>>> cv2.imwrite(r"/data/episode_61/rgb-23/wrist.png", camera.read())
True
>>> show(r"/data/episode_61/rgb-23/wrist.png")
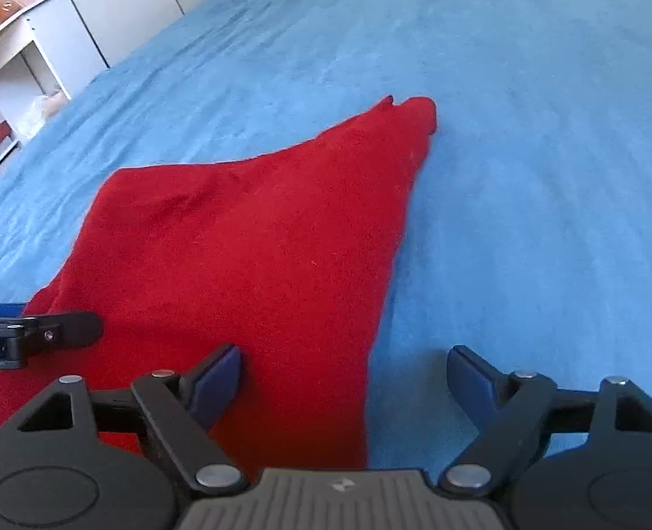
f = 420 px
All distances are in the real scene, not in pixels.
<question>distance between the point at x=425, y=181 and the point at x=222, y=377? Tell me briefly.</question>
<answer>Roughly 13.0 centimetres.</answer>
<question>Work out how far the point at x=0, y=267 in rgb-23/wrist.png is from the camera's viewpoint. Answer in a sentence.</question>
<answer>I'd estimate 32.4 centimetres.</answer>
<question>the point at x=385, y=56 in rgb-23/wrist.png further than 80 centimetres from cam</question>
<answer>nope</answer>
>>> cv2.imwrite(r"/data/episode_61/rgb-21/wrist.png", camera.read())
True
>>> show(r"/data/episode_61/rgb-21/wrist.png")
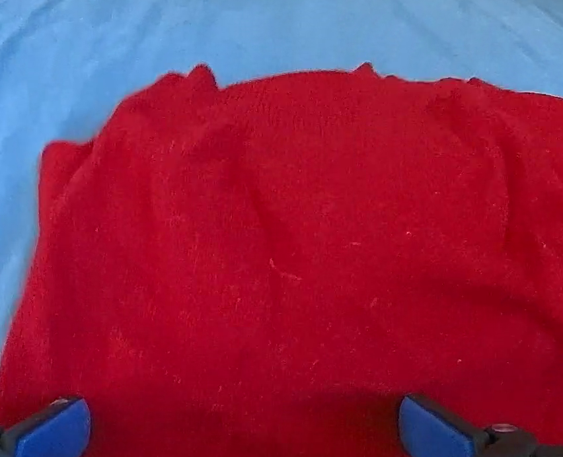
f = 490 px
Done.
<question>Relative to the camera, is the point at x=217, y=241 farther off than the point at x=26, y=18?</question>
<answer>nope</answer>
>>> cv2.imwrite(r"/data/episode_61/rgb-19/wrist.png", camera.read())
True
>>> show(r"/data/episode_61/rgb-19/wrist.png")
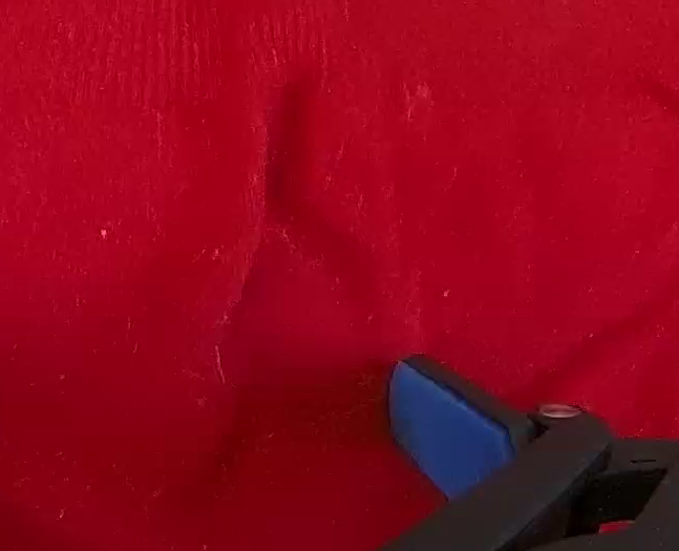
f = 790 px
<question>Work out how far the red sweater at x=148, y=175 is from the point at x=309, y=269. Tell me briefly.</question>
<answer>Straight line: 3.8 centimetres.</answer>
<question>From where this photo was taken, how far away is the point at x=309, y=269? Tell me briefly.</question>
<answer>Depth: 15.1 centimetres.</answer>
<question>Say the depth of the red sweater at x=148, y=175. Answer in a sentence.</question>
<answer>The camera is 15.3 centimetres from the red sweater at x=148, y=175.</answer>
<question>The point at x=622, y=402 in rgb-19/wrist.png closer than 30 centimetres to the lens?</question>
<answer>yep</answer>
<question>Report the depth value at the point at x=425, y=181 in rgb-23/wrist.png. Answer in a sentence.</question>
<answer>The camera is 19.6 centimetres from the point at x=425, y=181 in rgb-23/wrist.png.</answer>
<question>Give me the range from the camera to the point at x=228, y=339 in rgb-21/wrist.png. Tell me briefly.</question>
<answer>Around 14.6 centimetres.</answer>
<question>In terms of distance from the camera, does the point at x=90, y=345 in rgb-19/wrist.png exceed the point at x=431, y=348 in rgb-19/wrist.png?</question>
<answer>nope</answer>
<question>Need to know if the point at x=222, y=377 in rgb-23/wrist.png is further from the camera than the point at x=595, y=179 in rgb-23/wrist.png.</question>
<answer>nope</answer>
